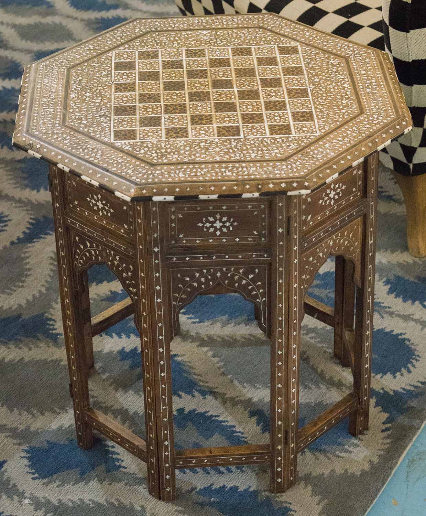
dist the inlaid table top at pixel (211,106) to the octagonal table at pixel (215,205) (metres): 0.18
the inlaid table top camera distance (metres): 1.70
the hardwood table frame depth (from camera) (metres): 1.69
dist the hardwood table frame at pixel (274,306) to point (181,26) (metres): 0.53
closer to camera (point (195,174) vs point (181,26)): point (195,174)
range to the octagonal table (metres): 1.60
point (199,59) z-depth (metres): 1.82
depth reading for point (178,237) (metres): 1.63
